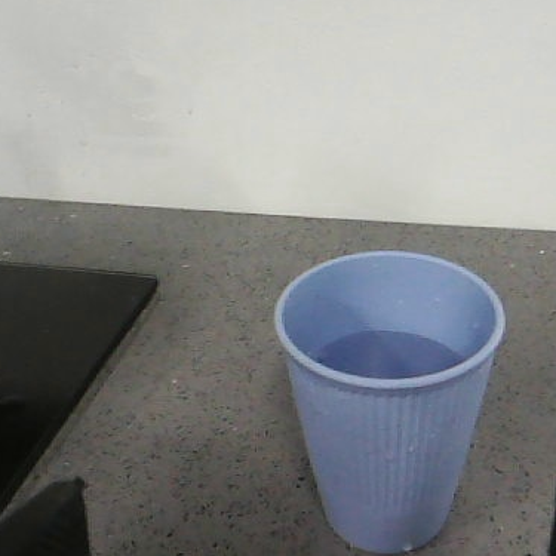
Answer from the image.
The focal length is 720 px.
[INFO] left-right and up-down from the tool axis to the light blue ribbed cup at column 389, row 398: 2.1 cm to the right, 3.2 cm down.
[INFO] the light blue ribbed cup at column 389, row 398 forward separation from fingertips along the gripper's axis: 11.3 cm.
